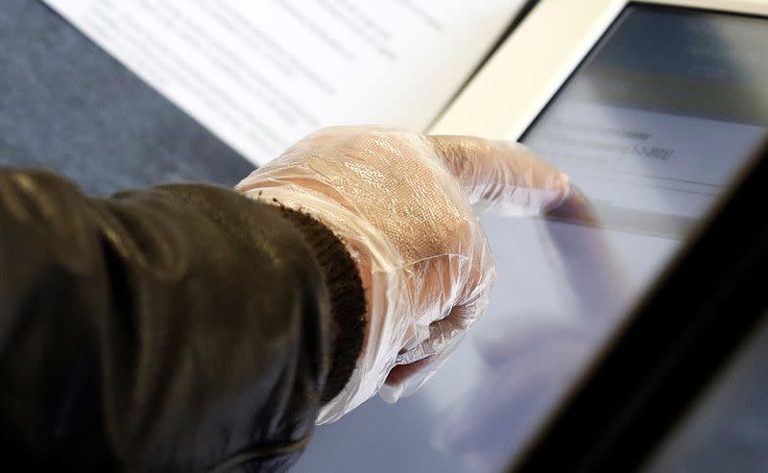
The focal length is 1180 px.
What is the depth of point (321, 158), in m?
0.547
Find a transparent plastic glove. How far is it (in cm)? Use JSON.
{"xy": [407, 236], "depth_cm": 52.2}
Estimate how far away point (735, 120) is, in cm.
58.9
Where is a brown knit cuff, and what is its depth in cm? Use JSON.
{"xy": [339, 298], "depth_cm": 47.5}
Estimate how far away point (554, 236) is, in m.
0.608
